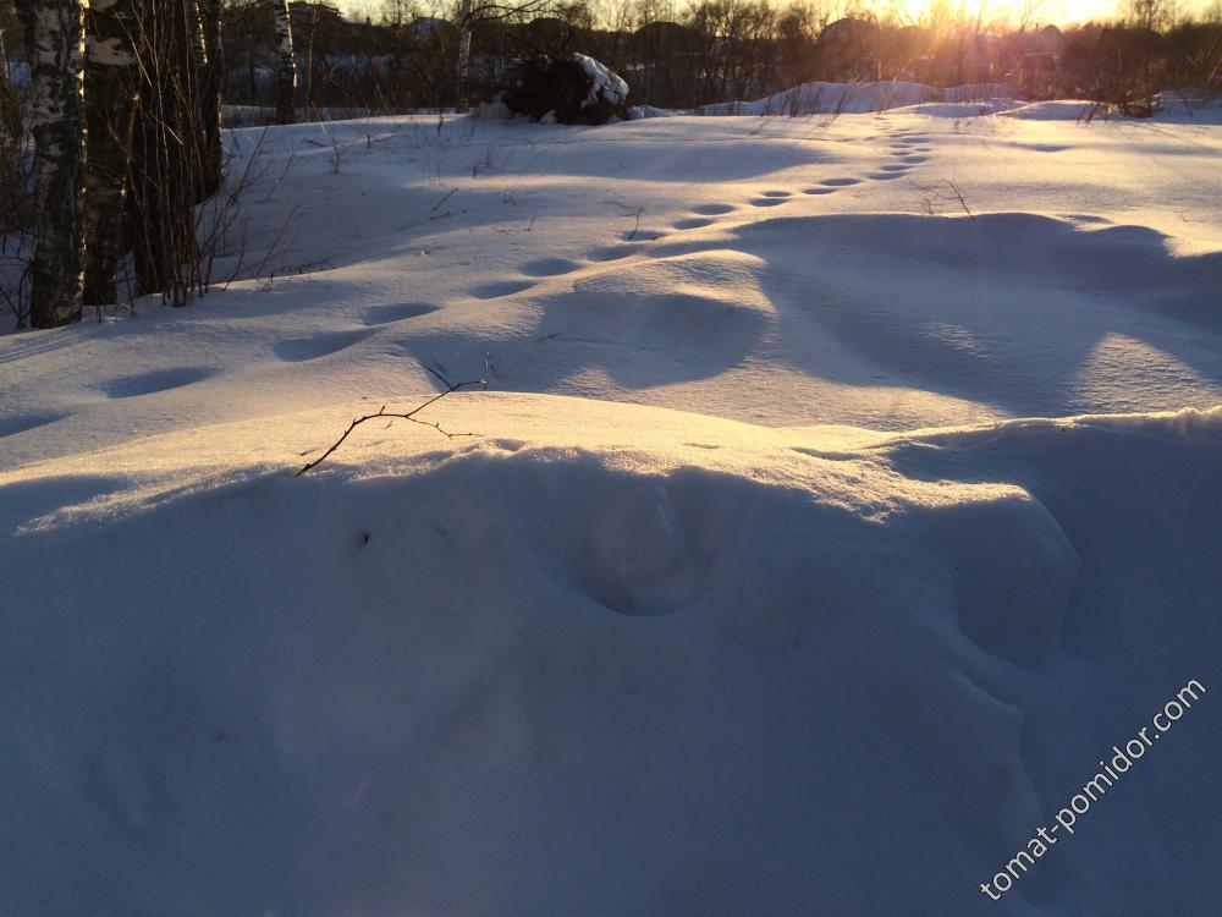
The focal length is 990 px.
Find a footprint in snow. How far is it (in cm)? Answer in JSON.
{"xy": [154, 382], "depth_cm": 330.7}
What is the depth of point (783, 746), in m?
1.78
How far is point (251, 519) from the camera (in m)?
2.02
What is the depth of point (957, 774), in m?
1.78
